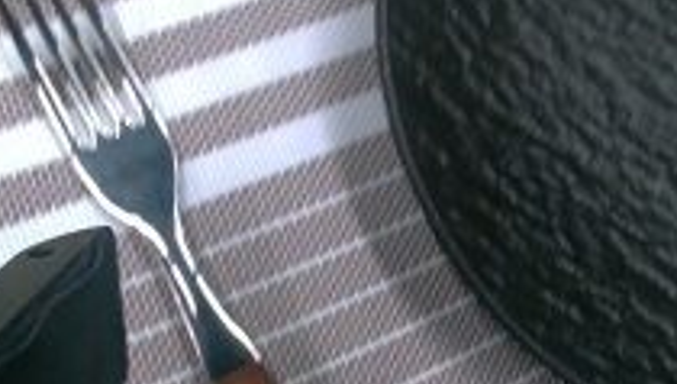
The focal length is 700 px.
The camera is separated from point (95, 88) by 177 millimeters.
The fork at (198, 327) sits 170 millimeters from the camera.
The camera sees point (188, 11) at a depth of 185 millimeters.
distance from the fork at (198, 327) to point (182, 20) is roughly 79 millimeters
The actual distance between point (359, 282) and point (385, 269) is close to 8 millimeters.
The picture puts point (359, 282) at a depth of 181 millimeters.
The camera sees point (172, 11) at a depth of 185 millimeters.
